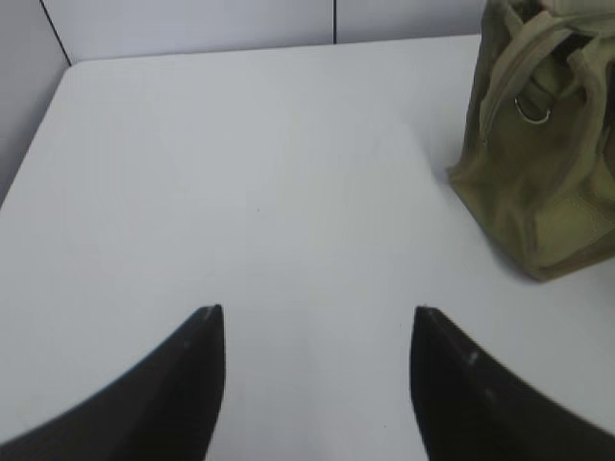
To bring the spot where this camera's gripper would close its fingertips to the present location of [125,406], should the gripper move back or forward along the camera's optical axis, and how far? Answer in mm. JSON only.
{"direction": "back", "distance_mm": 47}

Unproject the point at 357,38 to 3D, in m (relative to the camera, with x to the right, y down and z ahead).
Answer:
(0.076, -0.268, 0.724)

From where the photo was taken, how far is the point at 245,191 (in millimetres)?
511

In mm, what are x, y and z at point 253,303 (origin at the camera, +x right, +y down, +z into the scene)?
(-48, 79, 418)

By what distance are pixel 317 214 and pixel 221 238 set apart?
0.100 meters

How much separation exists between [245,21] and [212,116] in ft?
0.580

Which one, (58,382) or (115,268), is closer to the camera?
(58,382)

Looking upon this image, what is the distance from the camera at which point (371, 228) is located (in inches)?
18.52

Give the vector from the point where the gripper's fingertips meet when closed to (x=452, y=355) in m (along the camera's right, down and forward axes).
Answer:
(0.025, -0.005, -0.029)

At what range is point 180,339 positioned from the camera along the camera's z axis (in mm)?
96

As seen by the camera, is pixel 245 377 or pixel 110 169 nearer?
pixel 245 377

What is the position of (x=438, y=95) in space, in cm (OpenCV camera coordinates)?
(16.9, -15.4, 61.4)

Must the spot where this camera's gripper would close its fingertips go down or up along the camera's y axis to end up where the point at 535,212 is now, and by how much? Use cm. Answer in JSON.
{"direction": "up", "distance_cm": 3.3}

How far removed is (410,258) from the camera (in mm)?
444

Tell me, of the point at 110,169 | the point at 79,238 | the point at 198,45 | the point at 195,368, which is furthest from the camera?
the point at 198,45

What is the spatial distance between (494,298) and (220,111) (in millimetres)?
395

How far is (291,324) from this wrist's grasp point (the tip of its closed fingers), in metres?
0.290

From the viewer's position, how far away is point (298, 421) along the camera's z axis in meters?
0.350

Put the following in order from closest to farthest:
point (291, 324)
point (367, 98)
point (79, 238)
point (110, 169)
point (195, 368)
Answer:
point (195, 368) < point (291, 324) < point (79, 238) < point (110, 169) < point (367, 98)

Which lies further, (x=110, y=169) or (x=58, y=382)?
(x=110, y=169)

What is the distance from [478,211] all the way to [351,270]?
14.3 centimetres

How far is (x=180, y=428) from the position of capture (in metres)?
0.085

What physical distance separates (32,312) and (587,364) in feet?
1.514

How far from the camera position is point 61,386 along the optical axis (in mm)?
372

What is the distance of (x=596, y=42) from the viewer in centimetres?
30.5

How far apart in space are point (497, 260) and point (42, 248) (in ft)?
1.426

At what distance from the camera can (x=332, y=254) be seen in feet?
1.479
